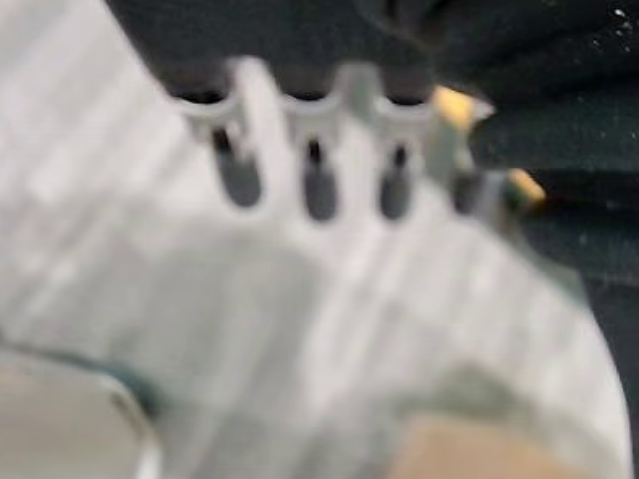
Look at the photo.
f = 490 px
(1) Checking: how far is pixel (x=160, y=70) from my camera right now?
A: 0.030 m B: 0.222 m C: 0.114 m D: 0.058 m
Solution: C
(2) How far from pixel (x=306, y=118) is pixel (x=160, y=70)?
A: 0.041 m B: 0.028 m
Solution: A
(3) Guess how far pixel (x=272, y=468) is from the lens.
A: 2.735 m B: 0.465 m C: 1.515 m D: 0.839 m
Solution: B
